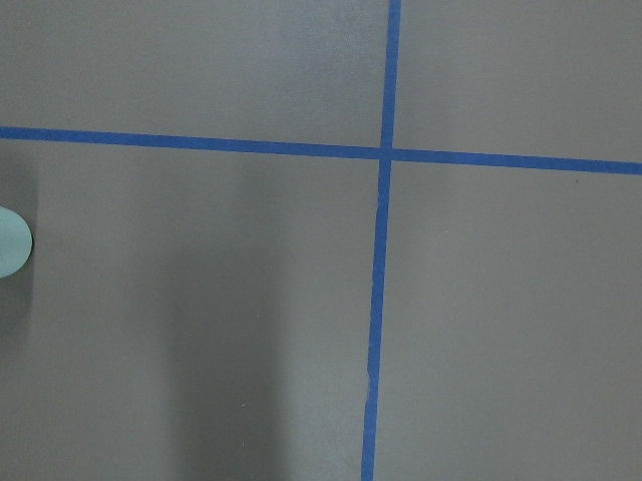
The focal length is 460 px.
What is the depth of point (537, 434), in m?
0.380
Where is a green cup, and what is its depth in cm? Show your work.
Location: (16, 241)
Edge pixels: (16, 213), (16, 271)
Size in the image = 271 - 213 = 58 px
Real size ≈ 4.6 cm
Distance from the camera = focal length * real size / size in the image = 460 * 4.6 / 58 = 36.5 cm
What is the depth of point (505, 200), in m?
0.387
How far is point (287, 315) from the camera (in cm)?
38.4
